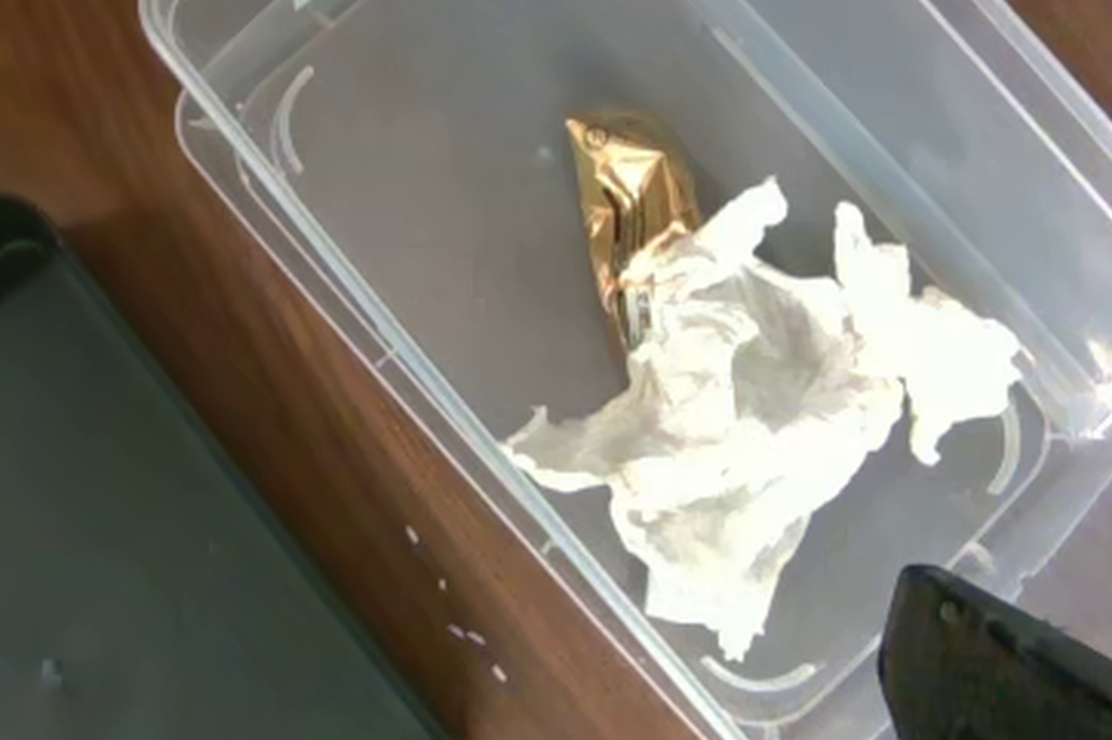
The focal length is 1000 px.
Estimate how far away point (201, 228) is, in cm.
35.3
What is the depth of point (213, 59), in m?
0.321
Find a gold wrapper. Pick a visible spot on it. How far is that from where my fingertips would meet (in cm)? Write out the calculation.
Where the fingertips would meet: at (399, 626), depth ≈ 9.5 cm
Gold wrapper: at (634, 179), depth ≈ 33.3 cm
Forward = object depth - fingertip depth = 33.3 - 9.5 = 23.8 cm
Right of the fingertips ≈ 7.6 cm
Down from the fingertips ≈ -6.5 cm
Straight-line distance = sqrt(forward^2 + right^2 + down^2) = sqrt(23.8^2 + 7.6^2 + (-6.5)^2) = 25.8 cm
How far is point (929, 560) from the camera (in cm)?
35.2
